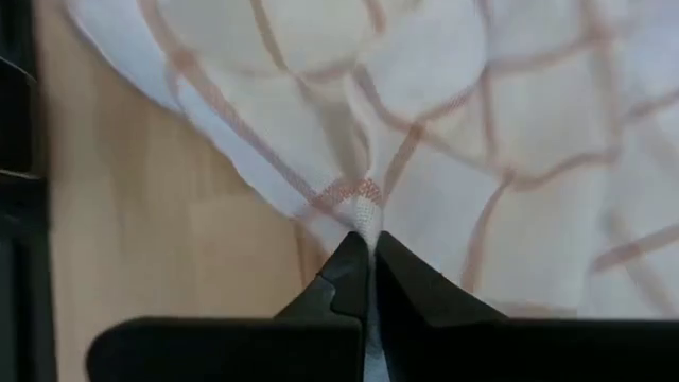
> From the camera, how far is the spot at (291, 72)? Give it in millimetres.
Approx. 156 millimetres
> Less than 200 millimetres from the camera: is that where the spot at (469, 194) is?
Yes
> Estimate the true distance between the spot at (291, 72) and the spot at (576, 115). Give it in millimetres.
Approx. 145 millimetres
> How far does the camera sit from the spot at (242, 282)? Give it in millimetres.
Approx. 146 millimetres
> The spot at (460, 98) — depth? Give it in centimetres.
Approx. 16.5 centimetres
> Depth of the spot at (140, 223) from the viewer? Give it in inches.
Approx. 5.6 inches
